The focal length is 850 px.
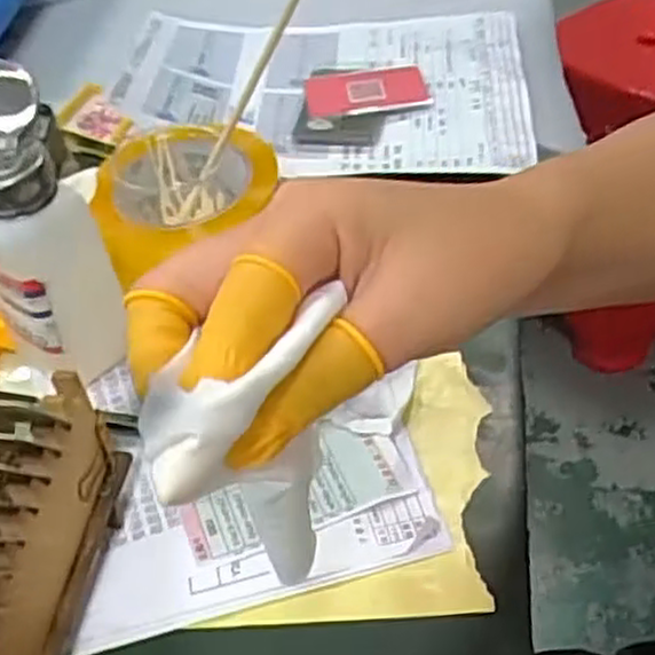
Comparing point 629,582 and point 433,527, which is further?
point 629,582

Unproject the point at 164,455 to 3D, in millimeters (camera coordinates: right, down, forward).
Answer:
(-39, 31, 203)

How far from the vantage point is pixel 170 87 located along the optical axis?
2.024 feet

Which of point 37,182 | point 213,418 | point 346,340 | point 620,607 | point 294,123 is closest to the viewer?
point 213,418

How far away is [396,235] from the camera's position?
0.24 m

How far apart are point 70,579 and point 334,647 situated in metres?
0.12

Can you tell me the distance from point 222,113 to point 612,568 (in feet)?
2.83

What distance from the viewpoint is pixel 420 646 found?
34.6cm

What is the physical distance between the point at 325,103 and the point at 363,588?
1.274ft

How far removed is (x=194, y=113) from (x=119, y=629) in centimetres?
37.2

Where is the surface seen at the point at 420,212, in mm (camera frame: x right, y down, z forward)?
(27, -32, 249)

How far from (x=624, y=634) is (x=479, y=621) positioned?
0.86m

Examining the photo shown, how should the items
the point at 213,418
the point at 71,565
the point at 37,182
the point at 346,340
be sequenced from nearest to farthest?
the point at 213,418
the point at 346,340
the point at 71,565
the point at 37,182

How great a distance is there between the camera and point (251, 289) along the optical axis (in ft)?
0.73

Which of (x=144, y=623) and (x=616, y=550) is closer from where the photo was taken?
(x=144, y=623)

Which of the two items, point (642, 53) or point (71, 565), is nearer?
point (71, 565)

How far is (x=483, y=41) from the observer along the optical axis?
67.9 cm

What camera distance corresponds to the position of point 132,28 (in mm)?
823

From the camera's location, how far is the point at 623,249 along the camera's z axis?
32.5 centimetres

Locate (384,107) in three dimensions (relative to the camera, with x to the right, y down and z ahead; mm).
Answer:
(40, -153, 623)

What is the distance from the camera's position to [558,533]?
1.20 metres

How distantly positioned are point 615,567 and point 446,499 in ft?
2.87

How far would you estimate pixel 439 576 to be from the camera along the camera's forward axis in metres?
0.36
